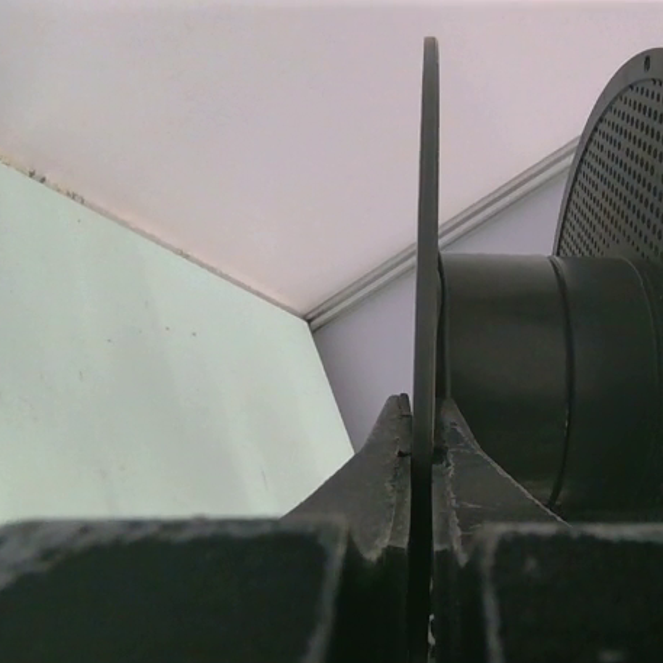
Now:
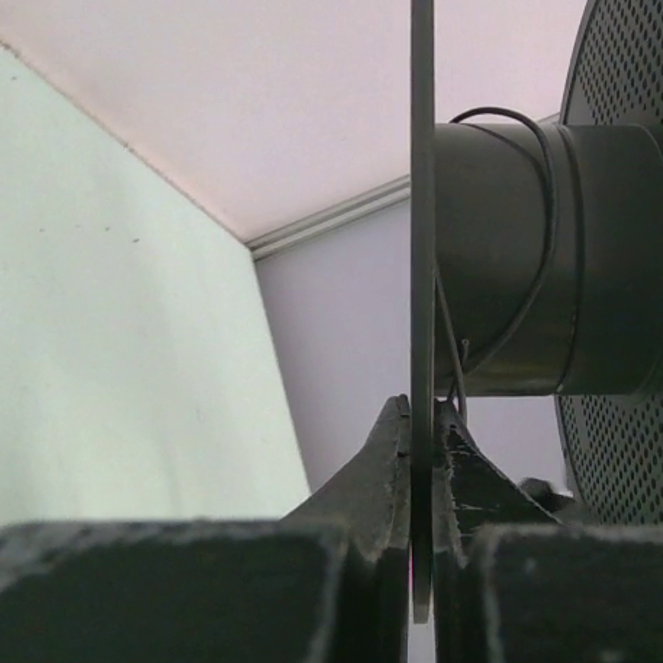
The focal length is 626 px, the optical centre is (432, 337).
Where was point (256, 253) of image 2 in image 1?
[313, 323]
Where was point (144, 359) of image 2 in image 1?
[208, 435]
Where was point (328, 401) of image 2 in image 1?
hidden
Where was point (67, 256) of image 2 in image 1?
[132, 358]
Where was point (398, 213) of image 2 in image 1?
hidden
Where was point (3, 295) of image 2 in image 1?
[80, 400]
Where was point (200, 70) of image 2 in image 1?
[230, 179]
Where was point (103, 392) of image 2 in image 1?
[171, 469]
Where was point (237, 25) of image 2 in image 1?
[251, 136]
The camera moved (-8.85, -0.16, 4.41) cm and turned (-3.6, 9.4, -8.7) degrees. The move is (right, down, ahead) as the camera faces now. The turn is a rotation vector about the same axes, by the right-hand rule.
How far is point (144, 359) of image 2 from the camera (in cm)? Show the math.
Match in image 1: (208, 435)
Lens distortion: small
With the camera's turn undone = (208, 435) rotated by (3.6, -9.4, 8.7) degrees = (75, 356)
Shift in x = 75 - 144 = -69 px
Pixels from centre = 75 - 432 = -357 px
Depth = (focal length * move right - pixels from centre * move ahead) / shift = (626 * (-8.85) - (-357) * 4.41) / (-69) = (-5540.1 - (-1574.37)) / (-69) = -3965.73 / (-69) = 57.5 cm
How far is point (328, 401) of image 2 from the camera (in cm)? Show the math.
Match in image 1: hidden, so can't triangulate
Depth by eye ~ 94.2 cm
